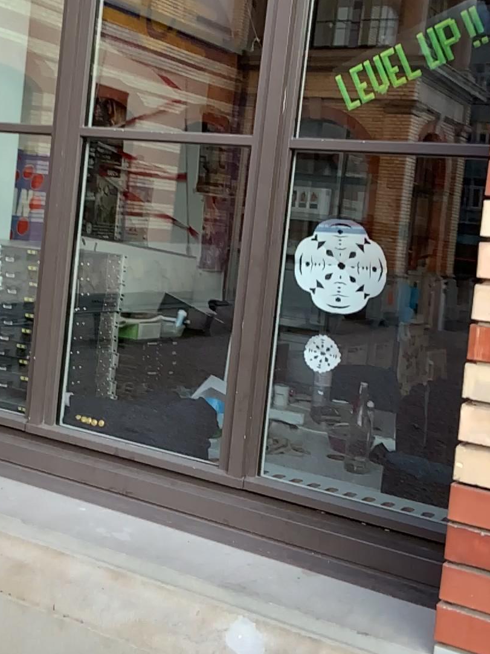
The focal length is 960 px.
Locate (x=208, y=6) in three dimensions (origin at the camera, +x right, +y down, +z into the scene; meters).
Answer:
(-0.18, -1.64, 4.83)

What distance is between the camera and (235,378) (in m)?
2.18

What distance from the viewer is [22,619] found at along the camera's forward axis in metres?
2.05

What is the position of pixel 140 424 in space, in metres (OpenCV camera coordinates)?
(-0.26, 0.24, 2.41)

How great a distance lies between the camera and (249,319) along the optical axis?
215cm

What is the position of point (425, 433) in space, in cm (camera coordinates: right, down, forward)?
(60, 35, 327)

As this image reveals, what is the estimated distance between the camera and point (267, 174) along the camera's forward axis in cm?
214

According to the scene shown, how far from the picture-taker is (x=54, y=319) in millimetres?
2405

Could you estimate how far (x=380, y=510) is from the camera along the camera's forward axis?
209cm

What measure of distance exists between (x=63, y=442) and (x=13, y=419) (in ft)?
0.62

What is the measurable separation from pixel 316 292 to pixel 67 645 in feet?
3.00

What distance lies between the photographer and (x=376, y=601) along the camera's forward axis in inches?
74.5

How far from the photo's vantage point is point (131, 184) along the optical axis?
14.6 ft

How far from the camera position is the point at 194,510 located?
7.23 ft
